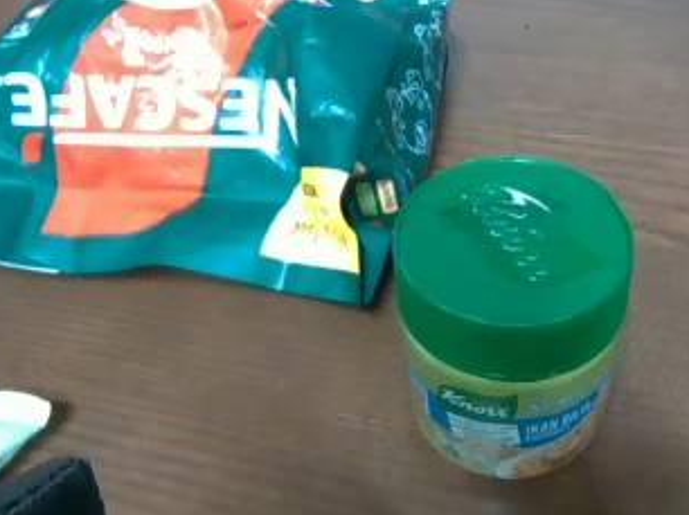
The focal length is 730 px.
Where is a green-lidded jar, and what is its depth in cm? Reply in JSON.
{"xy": [514, 228], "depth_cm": 20.0}
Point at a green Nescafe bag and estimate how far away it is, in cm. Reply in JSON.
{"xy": [183, 127], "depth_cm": 29.1}
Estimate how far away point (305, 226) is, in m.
0.285
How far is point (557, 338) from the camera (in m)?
0.184
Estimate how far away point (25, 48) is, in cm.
29.5
